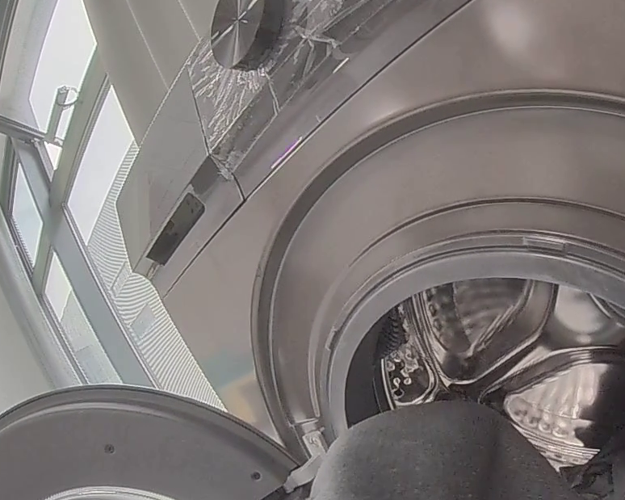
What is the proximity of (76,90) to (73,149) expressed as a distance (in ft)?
1.21

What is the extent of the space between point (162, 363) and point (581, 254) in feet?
8.40

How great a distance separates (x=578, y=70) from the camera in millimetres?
147

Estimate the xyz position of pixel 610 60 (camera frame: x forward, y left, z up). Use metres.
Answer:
(0.137, -0.113, 0.083)

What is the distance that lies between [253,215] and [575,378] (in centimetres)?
44.9

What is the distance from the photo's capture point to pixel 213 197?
1.067 ft

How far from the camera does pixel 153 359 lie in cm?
249.7

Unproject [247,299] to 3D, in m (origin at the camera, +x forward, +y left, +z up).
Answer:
(0.344, 0.053, -0.039)

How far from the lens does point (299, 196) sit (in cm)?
27.2

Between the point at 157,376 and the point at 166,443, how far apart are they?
2415 millimetres

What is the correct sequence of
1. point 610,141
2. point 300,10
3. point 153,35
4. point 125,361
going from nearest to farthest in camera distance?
point 610,141 < point 300,10 < point 153,35 < point 125,361

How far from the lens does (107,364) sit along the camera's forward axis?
8.607 ft

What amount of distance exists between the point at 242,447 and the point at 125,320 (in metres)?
2.54

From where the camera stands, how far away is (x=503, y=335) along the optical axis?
0.51m

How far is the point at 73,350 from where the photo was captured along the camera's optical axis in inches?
135.40

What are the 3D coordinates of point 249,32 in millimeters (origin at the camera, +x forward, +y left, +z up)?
(237, 40, 124)

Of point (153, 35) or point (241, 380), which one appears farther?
point (153, 35)

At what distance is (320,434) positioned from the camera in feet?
1.16

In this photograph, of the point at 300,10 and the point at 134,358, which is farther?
the point at 134,358

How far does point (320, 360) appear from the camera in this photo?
317mm

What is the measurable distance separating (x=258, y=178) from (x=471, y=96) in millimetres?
152

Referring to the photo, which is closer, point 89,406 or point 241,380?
point 89,406

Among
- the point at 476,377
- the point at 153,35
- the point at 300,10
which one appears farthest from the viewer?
the point at 153,35
